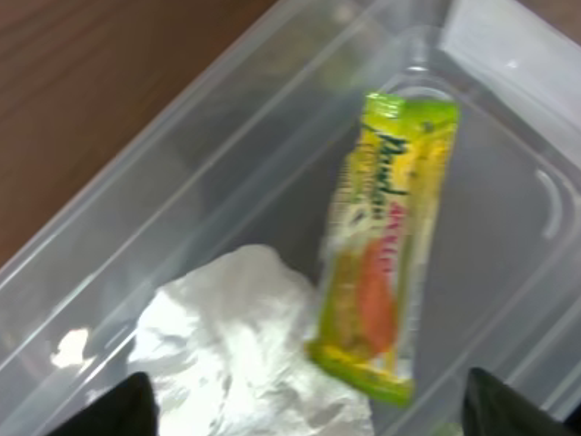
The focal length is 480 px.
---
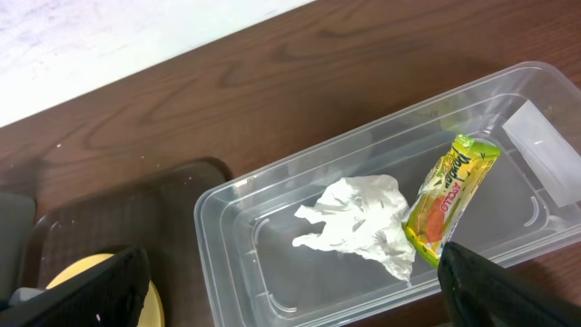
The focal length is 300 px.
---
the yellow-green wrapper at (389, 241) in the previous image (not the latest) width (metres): 0.04
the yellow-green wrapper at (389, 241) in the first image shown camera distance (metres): 0.20
